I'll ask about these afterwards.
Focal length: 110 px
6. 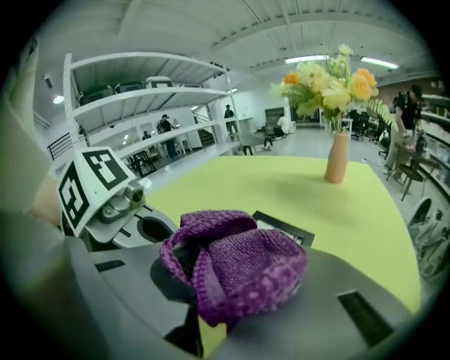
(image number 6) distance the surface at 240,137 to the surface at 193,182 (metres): 1.29
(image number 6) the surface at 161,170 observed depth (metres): 1.30
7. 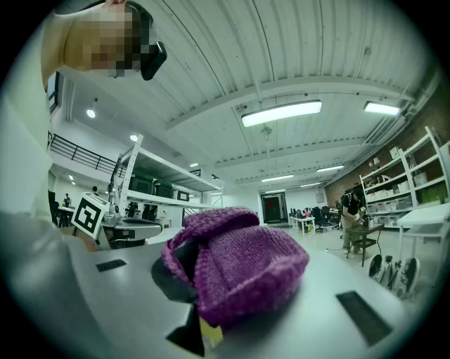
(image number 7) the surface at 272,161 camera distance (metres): 3.45
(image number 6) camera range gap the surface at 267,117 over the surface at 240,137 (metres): 2.85
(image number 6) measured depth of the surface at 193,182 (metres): 0.44
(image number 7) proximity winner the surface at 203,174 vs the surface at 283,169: surface at 203,174
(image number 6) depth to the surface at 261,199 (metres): 0.26
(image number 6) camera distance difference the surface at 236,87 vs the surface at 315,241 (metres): 4.07
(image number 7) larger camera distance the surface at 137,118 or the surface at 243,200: surface at 243,200
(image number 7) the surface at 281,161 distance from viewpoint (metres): 3.44
